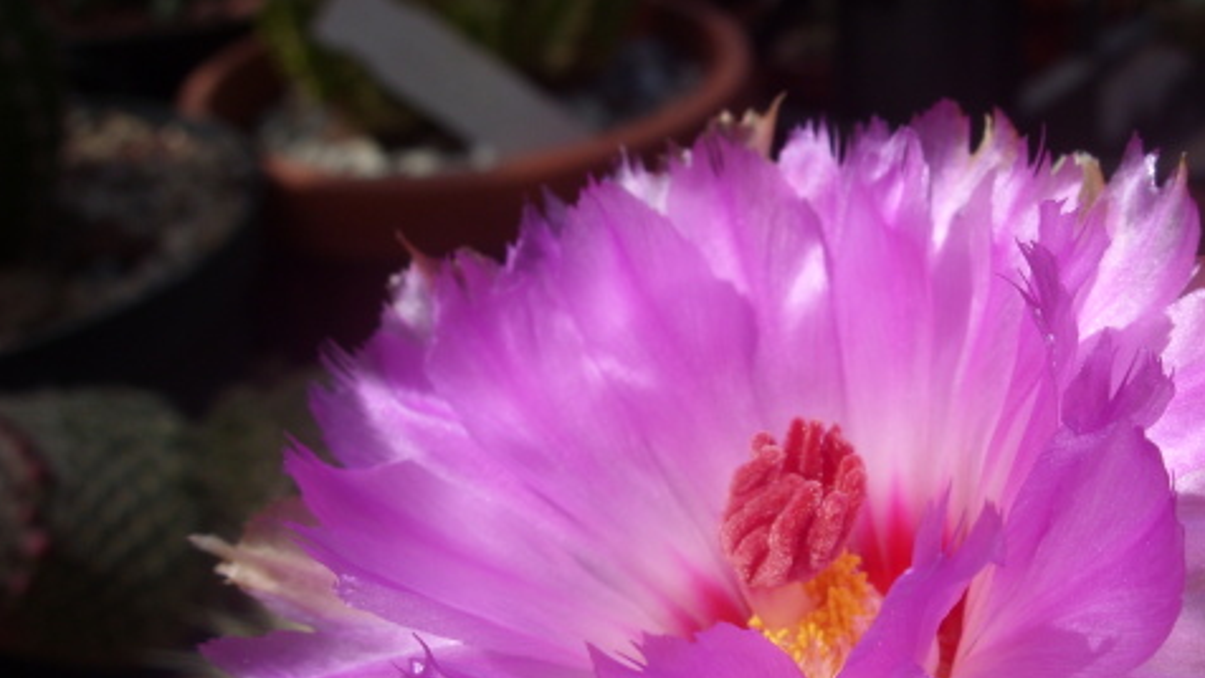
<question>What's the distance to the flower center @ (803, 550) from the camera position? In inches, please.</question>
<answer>6.7 inches</answer>
